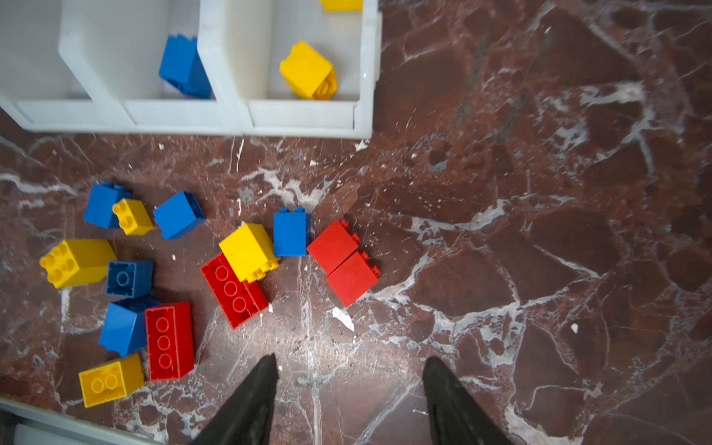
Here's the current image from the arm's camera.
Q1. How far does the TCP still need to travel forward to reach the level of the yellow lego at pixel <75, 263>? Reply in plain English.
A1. Approx. 13.3 centimetres.

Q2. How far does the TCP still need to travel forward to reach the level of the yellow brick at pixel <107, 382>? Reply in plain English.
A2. Approx. 9.0 centimetres.

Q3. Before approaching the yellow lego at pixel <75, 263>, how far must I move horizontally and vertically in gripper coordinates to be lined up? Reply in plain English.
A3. In the gripper's frame, pointing the fingers straight at the yellow lego at pixel <75, 263> calls for a shift of 26.3 centimetres to the left and 5.1 centimetres down.

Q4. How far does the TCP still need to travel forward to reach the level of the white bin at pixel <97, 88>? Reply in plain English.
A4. Approx. 17.8 centimetres.

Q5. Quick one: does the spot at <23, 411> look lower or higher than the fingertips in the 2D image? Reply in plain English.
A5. In the 2D image, the spot at <23, 411> appears lower than the fingertips.

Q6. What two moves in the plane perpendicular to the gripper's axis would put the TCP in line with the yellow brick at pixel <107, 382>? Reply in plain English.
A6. You'd move 23.9 centimetres to the left and 15.4 centimetres down.

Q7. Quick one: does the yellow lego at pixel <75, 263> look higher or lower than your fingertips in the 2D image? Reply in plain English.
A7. The yellow lego at pixel <75, 263> is higher in the 2D image.

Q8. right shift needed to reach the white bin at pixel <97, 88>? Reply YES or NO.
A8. NO

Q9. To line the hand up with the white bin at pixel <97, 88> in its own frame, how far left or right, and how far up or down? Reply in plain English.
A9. To center the white bin at pixel <97, 88> on the tool axis, the gripper moves 21.9 centimetres to the left and 8.8 centimetres up.

